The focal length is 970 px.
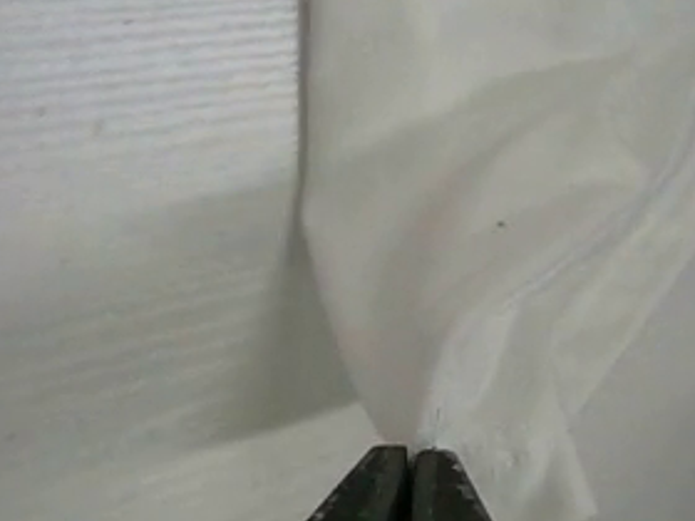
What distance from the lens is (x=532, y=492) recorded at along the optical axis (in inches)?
9.18

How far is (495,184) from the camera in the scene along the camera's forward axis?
9.54 inches

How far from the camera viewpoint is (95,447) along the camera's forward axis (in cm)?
20.3

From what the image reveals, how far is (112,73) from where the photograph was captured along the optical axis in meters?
0.211

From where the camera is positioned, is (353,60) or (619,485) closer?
(353,60)

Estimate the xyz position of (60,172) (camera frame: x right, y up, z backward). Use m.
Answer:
(-0.058, 0.017, -0.205)

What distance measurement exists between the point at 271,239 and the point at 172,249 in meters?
0.022

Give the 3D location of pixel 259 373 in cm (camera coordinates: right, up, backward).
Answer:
(-1.9, -2.5, -21.8)

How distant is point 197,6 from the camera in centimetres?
22.0

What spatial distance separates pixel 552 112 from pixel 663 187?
0.040 meters

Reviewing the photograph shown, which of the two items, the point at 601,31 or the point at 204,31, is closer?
the point at 204,31

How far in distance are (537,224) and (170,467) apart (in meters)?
0.108

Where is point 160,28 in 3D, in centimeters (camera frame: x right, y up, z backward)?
(-3.9, 4.9, -21.6)

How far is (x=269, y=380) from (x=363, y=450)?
29mm

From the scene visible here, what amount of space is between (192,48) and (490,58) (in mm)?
75

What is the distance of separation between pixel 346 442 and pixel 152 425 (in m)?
0.045

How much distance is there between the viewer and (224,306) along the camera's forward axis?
216 mm

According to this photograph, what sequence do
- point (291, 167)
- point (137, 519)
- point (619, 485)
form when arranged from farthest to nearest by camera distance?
1. point (619, 485)
2. point (291, 167)
3. point (137, 519)

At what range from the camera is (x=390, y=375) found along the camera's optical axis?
220mm

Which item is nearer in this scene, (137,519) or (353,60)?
(137,519)

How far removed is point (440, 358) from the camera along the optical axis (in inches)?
8.79

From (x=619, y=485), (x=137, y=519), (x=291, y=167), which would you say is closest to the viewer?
(x=137, y=519)

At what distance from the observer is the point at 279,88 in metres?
0.225
